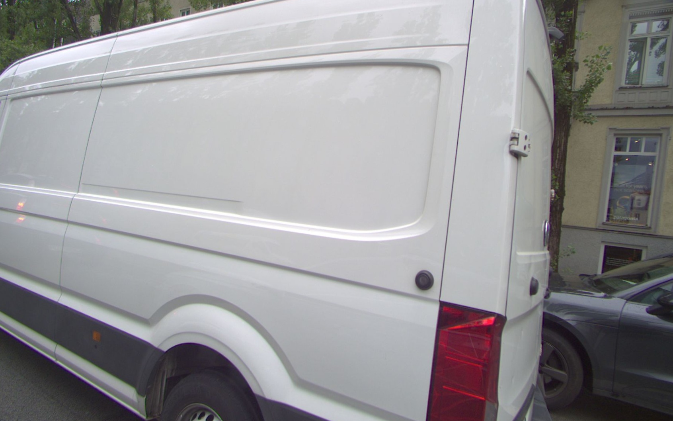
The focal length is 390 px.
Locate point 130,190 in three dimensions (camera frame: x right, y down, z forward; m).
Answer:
(-1.19, -0.11, 2.30)

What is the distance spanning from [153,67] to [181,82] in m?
0.33

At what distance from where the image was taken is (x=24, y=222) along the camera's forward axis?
113 inches

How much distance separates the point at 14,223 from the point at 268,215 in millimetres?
2569

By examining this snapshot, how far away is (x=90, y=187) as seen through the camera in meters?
2.53

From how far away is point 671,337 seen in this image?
3135 mm

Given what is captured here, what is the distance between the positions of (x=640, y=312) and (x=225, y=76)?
367 centimetres

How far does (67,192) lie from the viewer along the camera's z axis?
265 centimetres

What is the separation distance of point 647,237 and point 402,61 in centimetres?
1455

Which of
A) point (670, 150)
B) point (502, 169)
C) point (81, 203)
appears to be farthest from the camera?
point (670, 150)

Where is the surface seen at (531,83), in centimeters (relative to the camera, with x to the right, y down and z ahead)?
(65, -41, 131)

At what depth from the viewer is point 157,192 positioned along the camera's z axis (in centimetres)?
216

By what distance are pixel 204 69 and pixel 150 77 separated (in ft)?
1.43

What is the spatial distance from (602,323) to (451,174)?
2.89 meters

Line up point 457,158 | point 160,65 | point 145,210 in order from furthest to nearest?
1. point 160,65
2. point 145,210
3. point 457,158

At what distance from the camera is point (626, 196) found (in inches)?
518

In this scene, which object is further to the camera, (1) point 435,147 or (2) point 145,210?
(2) point 145,210

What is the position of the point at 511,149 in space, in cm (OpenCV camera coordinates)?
(58, -19, 130)

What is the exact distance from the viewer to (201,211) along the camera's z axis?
1.96 meters

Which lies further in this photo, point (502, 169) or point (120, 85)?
point (120, 85)

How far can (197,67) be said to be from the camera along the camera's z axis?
2.15m

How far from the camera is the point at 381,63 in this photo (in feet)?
4.21

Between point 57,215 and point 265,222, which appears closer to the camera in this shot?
point 265,222
